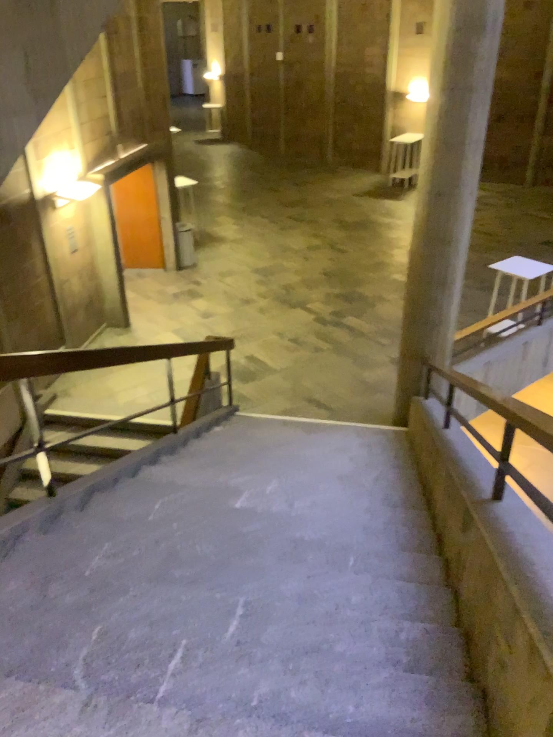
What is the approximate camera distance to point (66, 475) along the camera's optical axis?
3.43 m

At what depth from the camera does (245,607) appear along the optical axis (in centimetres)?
230

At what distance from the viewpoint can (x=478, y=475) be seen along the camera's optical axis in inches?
115

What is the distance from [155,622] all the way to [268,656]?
43 cm

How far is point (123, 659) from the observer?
1.91 m

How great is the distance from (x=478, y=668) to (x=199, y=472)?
8.53 ft

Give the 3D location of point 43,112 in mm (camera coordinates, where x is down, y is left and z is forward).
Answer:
(-1239, 1158, 3076)

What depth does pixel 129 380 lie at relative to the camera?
412 cm

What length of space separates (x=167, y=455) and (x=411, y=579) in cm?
238

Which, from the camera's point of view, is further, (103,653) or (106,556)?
(106,556)

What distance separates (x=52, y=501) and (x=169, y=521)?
1.97 feet

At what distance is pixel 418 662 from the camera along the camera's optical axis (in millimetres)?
1979

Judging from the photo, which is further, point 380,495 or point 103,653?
point 380,495

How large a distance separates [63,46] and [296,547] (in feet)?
9.27

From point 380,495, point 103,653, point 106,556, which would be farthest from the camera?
point 380,495

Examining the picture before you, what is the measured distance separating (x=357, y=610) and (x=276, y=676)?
546 mm

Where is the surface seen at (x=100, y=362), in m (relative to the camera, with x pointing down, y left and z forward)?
(0.01, 0.92, 3.25)

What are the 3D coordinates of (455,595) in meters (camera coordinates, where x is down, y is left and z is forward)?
(0.91, -0.69, 2.38)

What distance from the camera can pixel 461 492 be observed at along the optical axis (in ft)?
8.70

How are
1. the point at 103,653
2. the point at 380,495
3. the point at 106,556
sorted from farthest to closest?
the point at 380,495
the point at 106,556
the point at 103,653

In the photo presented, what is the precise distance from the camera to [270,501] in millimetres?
3635

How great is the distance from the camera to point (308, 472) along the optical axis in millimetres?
4336
